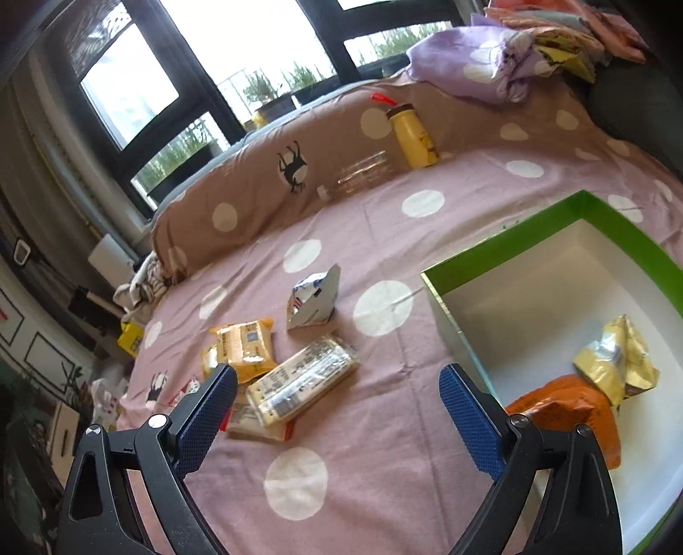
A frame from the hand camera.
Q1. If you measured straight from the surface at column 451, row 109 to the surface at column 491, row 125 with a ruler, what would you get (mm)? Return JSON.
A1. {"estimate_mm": 99}

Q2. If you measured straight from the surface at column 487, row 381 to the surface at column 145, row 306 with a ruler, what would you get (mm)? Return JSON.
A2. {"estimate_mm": 800}

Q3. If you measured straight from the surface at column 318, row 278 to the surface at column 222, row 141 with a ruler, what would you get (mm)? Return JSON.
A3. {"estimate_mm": 1157}

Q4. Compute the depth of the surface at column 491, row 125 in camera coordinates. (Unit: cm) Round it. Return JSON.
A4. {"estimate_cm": 41}

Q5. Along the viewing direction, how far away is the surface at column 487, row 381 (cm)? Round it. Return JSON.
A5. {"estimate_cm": 11}

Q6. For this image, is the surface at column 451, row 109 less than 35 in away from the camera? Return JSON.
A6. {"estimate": true}

